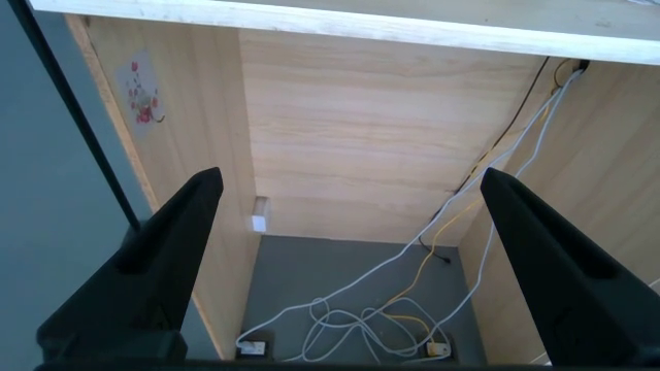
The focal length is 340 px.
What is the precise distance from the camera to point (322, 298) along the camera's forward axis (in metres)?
1.12

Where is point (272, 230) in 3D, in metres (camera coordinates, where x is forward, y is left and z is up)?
(1.224, 0.203, -0.127)

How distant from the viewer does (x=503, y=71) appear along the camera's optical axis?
0.81 metres

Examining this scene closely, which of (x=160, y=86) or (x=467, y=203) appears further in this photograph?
(x=467, y=203)

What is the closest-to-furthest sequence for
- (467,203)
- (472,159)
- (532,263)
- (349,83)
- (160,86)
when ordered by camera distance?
(532,263) < (160,86) < (349,83) < (472,159) < (467,203)

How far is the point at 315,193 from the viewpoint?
1.09 m

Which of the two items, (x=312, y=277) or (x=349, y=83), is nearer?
(x=349, y=83)

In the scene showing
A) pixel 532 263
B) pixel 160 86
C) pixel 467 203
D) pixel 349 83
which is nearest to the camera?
pixel 532 263

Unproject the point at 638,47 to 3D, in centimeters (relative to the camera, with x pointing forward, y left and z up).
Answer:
(26.3, -22.9, 11.0)

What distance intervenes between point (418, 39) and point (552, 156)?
2.407ft

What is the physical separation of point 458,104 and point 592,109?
10.64 inches

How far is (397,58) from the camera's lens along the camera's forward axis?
79.0cm

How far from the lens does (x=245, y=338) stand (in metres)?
1.03

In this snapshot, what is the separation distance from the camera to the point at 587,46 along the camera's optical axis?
0.26 m

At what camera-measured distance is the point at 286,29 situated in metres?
0.26

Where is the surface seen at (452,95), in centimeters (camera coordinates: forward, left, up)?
(85.2, -29.6, 24.2)

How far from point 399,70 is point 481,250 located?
0.64 meters

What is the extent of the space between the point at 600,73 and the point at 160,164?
0.84 meters

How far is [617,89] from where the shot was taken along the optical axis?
67.5 cm

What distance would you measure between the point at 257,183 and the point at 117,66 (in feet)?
2.40

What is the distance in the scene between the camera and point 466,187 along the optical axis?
105.5 centimetres

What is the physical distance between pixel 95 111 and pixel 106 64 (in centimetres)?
131.7

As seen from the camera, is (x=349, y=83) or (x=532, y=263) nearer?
(x=532, y=263)
